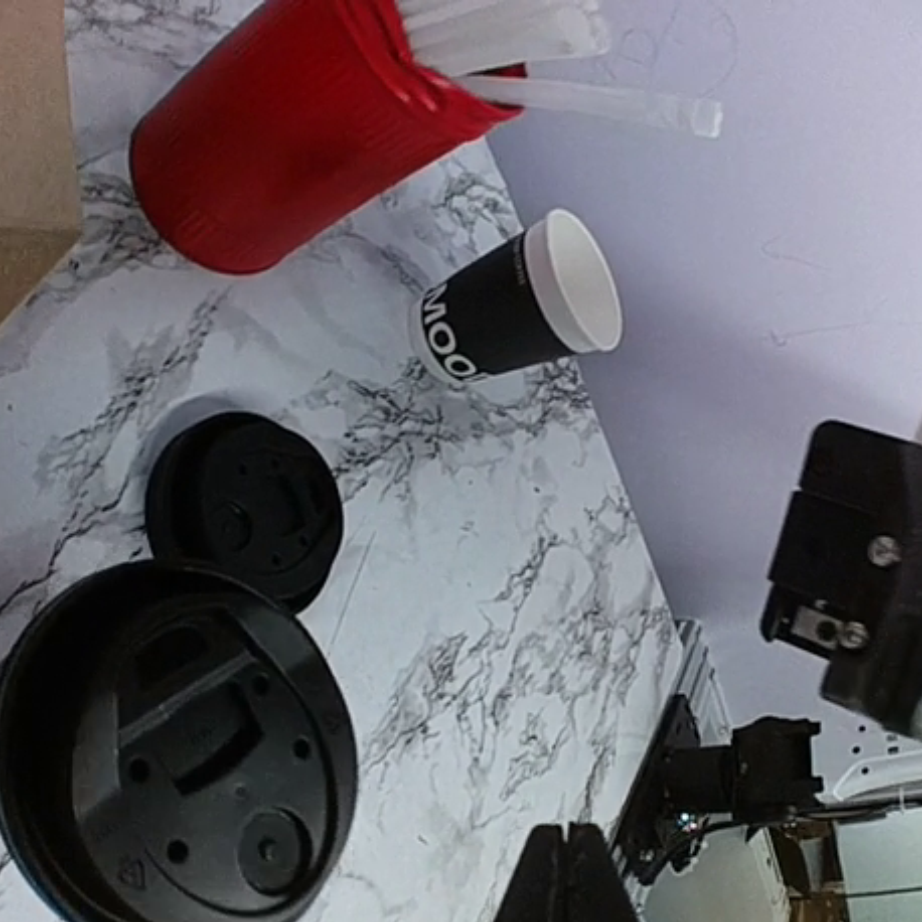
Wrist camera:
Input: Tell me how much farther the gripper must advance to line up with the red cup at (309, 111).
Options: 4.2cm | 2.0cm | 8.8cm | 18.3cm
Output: 18.3cm
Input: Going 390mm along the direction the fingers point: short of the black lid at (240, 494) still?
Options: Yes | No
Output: No
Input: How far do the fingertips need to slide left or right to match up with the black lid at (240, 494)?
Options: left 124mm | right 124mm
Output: left 124mm
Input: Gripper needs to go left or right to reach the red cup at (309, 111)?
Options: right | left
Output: left
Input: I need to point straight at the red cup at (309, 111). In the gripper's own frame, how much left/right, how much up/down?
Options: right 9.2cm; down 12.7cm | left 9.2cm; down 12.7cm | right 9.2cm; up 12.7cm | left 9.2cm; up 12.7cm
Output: left 9.2cm; up 12.7cm
